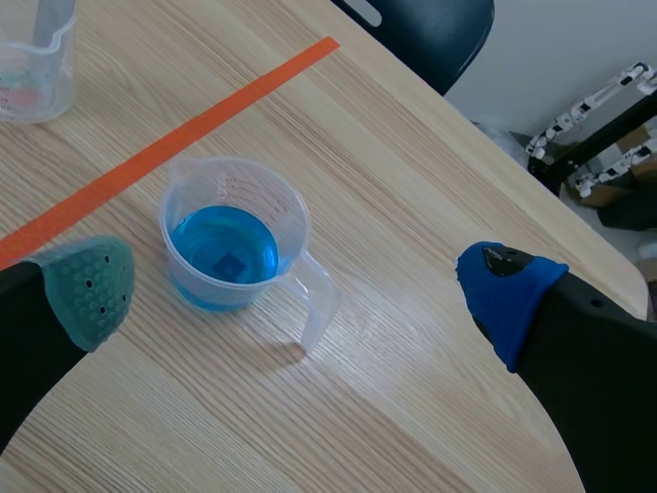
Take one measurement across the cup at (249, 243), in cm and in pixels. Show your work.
Real size ≈ 10.2 cm
Edge pixels: (221, 310), (279, 175)
Size in pixels = √((279 − 221)² + (310 − 175)²) = 147 px
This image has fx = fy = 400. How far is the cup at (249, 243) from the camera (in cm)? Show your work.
Depth = focal length × real size / size in pixels = 400 × 10.2 / 147 = 27.8 cm
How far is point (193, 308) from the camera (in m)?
0.302
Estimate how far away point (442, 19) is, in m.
0.597
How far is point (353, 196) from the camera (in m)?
0.407
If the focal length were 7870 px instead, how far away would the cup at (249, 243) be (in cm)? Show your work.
Depth = focal length × real size / size in pixels = 7870 × 10.2 / 147 = 546.1 cm
